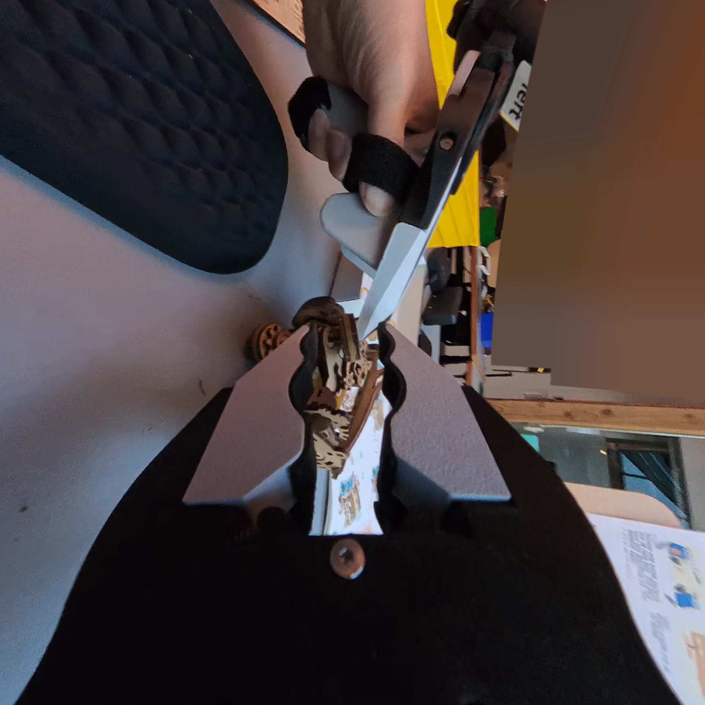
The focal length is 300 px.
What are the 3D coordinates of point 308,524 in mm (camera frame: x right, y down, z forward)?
(-32, 128, 220)

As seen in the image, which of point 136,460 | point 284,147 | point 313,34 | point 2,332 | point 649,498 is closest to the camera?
point 2,332

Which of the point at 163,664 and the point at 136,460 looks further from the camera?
the point at 136,460

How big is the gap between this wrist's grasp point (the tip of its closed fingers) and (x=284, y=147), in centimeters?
13.4

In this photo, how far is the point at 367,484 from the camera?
1.051ft

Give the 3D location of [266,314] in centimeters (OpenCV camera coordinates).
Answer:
(-5.8, -2.5, 20.0)

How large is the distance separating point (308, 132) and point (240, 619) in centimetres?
22.4

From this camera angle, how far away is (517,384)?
395.1cm

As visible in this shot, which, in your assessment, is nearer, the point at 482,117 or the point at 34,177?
the point at 34,177

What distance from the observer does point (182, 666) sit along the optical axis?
0.040 m

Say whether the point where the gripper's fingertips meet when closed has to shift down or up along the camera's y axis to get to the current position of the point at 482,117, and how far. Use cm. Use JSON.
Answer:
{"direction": "up", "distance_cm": 9.9}

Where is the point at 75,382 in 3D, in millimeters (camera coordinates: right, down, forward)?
(-104, 11, 111)

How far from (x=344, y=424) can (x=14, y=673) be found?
0.137 m

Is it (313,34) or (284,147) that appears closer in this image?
(313,34)

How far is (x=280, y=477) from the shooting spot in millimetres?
68

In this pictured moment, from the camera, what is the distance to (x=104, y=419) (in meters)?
0.118

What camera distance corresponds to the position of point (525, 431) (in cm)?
317.8

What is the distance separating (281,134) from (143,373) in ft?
0.549

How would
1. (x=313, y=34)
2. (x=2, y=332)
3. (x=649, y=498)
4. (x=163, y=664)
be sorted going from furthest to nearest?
(x=649, y=498), (x=313, y=34), (x=2, y=332), (x=163, y=664)

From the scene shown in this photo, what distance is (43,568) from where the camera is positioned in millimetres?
102

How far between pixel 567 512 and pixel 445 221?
0.448 m

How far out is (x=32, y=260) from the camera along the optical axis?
0.102 meters

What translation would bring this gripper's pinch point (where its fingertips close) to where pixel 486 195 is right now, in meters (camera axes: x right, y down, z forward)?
(1.088, -1.261, 2.247)

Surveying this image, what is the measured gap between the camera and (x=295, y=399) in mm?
95

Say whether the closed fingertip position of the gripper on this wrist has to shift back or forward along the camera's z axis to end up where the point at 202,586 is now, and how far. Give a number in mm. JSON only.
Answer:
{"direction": "back", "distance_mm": 106}

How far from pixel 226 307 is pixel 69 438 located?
0.300 feet

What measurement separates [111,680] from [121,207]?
140 millimetres
